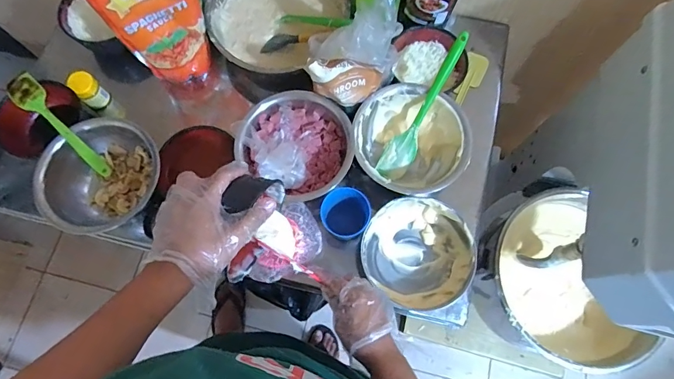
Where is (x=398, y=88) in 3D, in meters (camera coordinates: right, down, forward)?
(0.106, -0.173, 0.696)

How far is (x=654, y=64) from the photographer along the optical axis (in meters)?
0.578

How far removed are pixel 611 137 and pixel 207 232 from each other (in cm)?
63.5

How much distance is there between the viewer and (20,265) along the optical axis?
1.333 m

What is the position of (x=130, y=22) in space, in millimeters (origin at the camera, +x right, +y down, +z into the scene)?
(-320, -259, 629)

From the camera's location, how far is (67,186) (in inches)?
26.89

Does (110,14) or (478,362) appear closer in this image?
(110,14)

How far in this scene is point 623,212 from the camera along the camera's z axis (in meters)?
0.572

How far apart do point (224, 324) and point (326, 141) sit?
867 millimetres

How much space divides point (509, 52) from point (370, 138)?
0.410m

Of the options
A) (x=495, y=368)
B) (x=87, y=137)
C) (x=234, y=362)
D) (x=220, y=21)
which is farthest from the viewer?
(x=495, y=368)

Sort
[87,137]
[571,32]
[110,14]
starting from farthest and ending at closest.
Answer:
[571,32], [87,137], [110,14]

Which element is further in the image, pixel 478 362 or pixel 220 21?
pixel 478 362

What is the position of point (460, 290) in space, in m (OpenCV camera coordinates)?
(0.194, 0.159, 0.639)

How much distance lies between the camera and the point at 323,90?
65.5cm

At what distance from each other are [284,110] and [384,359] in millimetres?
430

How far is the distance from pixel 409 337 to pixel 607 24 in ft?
3.250

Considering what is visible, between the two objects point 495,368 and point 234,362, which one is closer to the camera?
point 234,362

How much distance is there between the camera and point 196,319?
1.296 m

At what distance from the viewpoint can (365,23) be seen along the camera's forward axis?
1.984 feet

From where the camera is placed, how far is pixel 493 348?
4.054ft

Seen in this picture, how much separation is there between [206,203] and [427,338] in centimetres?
103.9

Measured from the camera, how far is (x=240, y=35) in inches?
31.25
